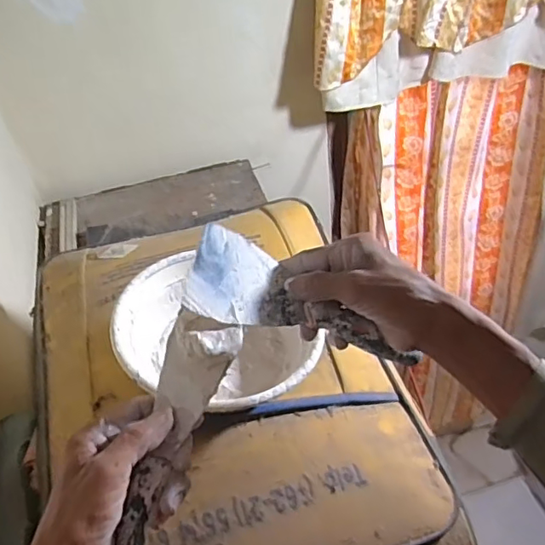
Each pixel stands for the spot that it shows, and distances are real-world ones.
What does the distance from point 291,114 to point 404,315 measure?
1111mm

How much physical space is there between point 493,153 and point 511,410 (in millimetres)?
1465

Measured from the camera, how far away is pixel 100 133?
1332 millimetres

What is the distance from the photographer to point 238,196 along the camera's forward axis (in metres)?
1.38

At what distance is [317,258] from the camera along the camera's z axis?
0.45 m

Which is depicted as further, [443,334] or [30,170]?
[30,170]

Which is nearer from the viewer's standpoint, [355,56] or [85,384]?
[85,384]

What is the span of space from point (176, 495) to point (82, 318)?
1.162ft

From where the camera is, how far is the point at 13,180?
125.8cm

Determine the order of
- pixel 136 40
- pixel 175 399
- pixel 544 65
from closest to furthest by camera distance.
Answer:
pixel 175 399 → pixel 136 40 → pixel 544 65

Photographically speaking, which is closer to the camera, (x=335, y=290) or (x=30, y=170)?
(x=335, y=290)

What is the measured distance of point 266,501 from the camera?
20.19 inches

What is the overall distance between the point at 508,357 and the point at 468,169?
4.780 feet

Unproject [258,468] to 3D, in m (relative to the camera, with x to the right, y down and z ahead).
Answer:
(-0.013, 0.186, 0.524)

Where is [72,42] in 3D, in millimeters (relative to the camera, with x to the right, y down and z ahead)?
(-421, -485, 1215)

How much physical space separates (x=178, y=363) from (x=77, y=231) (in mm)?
951

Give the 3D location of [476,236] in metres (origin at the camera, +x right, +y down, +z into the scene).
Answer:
(0.689, -0.121, 1.871)

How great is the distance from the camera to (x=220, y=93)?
137.9 cm

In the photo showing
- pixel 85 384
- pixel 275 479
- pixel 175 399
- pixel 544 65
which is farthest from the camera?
pixel 544 65

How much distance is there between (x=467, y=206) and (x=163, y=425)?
1625 mm

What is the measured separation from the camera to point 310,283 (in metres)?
0.43

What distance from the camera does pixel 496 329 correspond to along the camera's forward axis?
38.2 cm

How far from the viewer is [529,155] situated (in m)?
1.67
